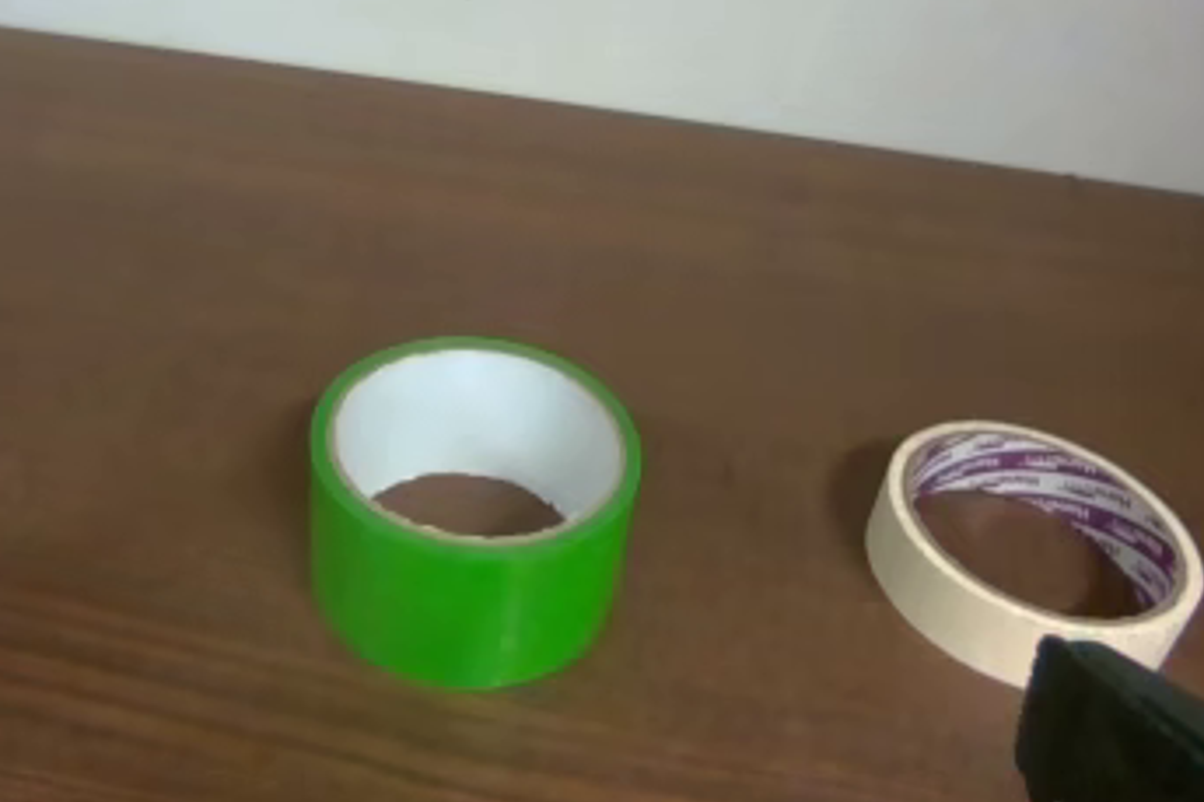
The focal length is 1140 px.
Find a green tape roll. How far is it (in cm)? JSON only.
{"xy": [474, 611], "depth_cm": 28.2}
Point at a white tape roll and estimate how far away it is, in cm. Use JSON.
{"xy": [985, 457], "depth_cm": 37.4}
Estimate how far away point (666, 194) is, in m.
0.55
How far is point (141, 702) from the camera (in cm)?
28.5
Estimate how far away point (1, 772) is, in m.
0.27
